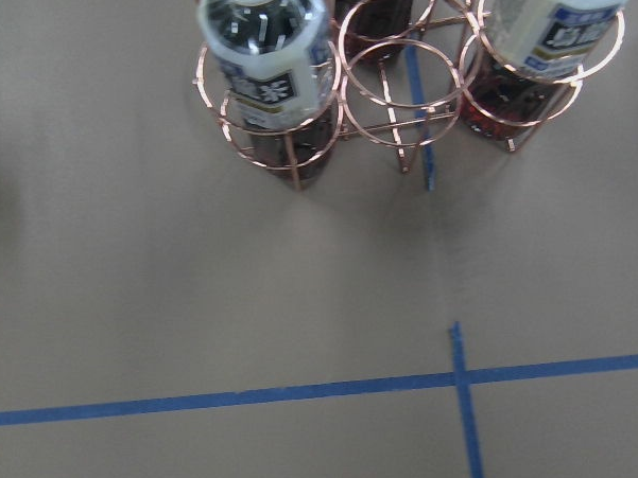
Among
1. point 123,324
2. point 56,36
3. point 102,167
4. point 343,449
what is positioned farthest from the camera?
point 56,36

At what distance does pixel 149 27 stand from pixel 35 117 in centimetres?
12.7

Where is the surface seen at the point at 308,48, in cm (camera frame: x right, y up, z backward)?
(-0.5, 9.1, -23.5)

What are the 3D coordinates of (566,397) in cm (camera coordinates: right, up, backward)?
(18.0, -11.6, -35.6)

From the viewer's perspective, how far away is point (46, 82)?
439 mm

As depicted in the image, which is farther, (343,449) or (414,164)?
(414,164)

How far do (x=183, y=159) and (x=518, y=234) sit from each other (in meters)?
0.279

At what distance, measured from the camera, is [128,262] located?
39.8 centimetres

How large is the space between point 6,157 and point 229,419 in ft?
0.957

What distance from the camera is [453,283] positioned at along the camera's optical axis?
379 millimetres

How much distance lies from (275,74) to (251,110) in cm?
4.6

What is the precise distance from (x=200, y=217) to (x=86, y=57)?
186mm

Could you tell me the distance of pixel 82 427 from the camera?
372mm

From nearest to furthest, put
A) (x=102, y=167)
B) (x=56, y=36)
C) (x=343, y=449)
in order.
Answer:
(x=343, y=449) → (x=102, y=167) → (x=56, y=36)

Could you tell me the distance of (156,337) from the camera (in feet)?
1.259

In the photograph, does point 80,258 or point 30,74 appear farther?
point 30,74

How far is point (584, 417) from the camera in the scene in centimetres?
35.2

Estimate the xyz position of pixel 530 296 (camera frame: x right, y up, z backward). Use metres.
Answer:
(0.161, -0.044, -0.373)

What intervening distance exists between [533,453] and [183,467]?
25.3cm

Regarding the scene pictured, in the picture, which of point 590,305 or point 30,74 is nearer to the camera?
point 590,305

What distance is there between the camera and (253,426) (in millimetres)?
365

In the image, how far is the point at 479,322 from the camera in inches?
14.62

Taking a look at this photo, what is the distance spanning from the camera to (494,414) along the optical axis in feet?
1.169
